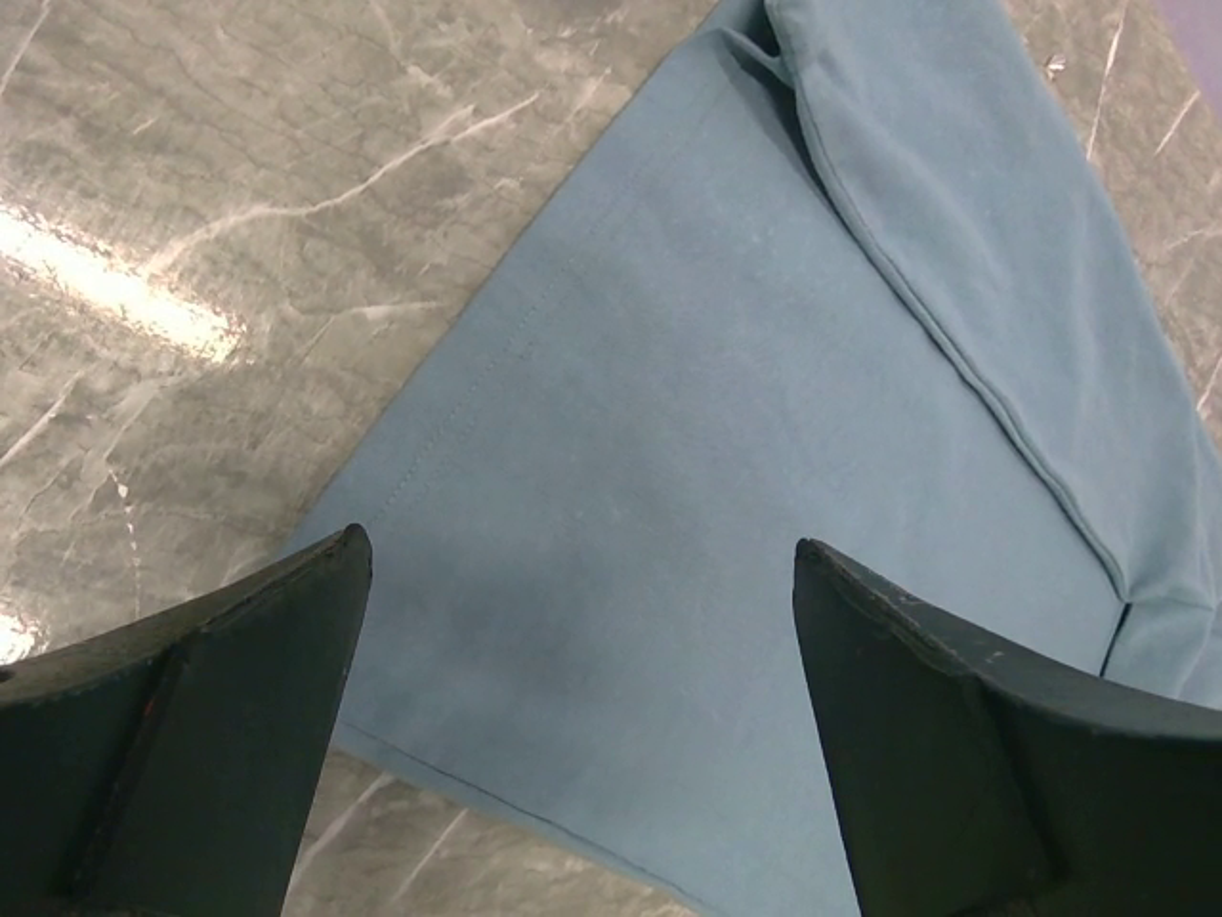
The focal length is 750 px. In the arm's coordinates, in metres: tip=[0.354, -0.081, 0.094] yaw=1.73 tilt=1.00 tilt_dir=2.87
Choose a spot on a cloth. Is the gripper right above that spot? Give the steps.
Cloth: pixel (842, 314)
Going straight down, the gripper lands at: (440, 519)
Error right in the picture ≈ 0.162 m
Error up in the picture ≈ 0.075 m
Picture right, in the arm's axes = (cos(yaw), sin(yaw)) = (cos(1.73), sin(1.73)) = (-0.159, 0.987)
Picture up, in the arm's axes = (-sin(yaw), cos(yaw)) = (-0.987, -0.159)
Move = error right × picture right + error up × picture up = 0.162 × (-0.159, 0.987) + 0.075 × (-0.987, -0.159) = (-0.100, 0.148) m
New position = tip + move = (0.354, -0.081) + (-0.100, 0.148) = (0.254, 0.067) m
Length of the move = √((-0.100)² + 0.148²) = 0.179 m
Lined up (within 0.02 m)? 0.179 ≥ 0.02, so no
